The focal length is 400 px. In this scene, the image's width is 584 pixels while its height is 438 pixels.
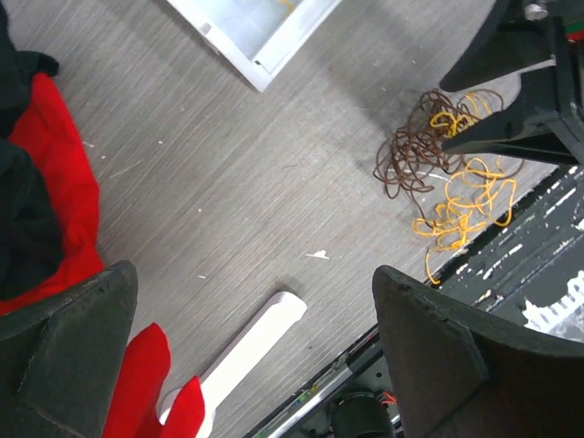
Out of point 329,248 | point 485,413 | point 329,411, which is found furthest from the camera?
point 329,411

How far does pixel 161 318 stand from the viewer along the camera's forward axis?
403 mm

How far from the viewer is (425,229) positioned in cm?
40.5

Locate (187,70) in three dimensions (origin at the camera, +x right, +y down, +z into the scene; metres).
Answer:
(-0.093, -0.132, 0.345)

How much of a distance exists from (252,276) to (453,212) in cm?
21.0

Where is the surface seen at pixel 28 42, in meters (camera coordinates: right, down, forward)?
(-0.230, -0.155, 0.325)

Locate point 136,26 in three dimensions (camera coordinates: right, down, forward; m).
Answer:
(-0.135, -0.167, 0.332)

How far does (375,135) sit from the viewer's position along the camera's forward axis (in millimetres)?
376

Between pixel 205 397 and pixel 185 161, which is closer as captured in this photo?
pixel 185 161

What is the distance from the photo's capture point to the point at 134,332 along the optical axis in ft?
1.324

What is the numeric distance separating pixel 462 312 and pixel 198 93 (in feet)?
1.031

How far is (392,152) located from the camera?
14.97 inches

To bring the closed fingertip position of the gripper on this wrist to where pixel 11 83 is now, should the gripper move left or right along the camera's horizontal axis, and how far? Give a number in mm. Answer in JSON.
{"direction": "left", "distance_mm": 91}

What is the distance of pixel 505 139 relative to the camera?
223 millimetres

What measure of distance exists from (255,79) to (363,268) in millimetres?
214

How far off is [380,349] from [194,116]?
0.309 meters

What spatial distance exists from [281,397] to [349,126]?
30.2 cm

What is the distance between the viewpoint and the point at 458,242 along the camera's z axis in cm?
41.2

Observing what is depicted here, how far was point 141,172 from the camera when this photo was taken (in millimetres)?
363

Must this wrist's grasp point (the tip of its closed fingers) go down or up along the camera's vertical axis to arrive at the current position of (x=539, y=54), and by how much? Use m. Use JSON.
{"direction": "up", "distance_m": 0.115}

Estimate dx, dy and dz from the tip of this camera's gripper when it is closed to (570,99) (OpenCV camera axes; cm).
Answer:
(14.0, -7.3, 3.9)

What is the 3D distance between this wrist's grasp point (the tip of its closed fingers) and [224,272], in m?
0.256

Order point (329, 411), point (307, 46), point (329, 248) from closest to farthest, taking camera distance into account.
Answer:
point (307, 46)
point (329, 248)
point (329, 411)

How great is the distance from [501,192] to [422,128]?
4.13 inches

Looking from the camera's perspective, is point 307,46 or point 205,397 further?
point 205,397

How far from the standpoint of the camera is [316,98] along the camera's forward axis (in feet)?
1.188

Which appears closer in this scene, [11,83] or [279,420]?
[11,83]
